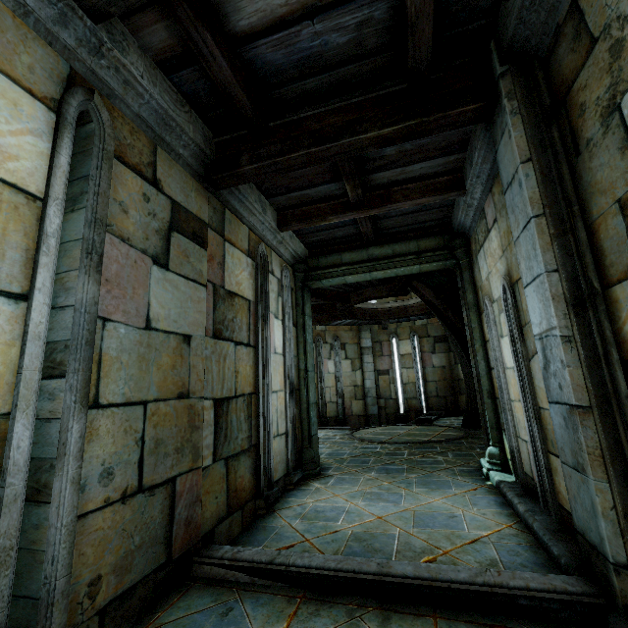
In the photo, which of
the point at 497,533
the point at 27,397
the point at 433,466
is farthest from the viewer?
the point at 433,466

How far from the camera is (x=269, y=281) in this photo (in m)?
5.08

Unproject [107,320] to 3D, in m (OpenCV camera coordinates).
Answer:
(-1.48, 0.05, 2.25)

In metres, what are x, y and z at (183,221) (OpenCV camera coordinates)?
(-1.32, -0.94, 3.20)

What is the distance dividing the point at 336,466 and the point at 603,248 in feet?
18.0

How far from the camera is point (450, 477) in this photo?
500 centimetres

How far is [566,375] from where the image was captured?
213 cm

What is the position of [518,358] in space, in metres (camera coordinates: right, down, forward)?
(2.36, 0.52, 3.63)

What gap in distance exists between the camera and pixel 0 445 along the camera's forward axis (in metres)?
1.59

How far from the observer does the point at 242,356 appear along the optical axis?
13.1 ft

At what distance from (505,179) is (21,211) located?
360 centimetres

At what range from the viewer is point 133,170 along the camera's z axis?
2643 millimetres

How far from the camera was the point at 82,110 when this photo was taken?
90.7 inches

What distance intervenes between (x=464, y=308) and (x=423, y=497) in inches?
125

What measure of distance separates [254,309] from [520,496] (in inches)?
158

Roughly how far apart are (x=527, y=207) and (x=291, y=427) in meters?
4.42

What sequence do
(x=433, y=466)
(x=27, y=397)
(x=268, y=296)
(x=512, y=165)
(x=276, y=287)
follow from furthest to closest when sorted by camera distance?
(x=433, y=466) → (x=276, y=287) → (x=268, y=296) → (x=512, y=165) → (x=27, y=397)

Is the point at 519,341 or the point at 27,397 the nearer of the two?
the point at 27,397

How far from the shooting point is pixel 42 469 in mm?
1849

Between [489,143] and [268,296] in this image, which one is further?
[268,296]

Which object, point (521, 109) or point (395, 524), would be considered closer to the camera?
point (521, 109)

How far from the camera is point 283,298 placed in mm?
5469

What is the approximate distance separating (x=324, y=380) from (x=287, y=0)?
12.3m
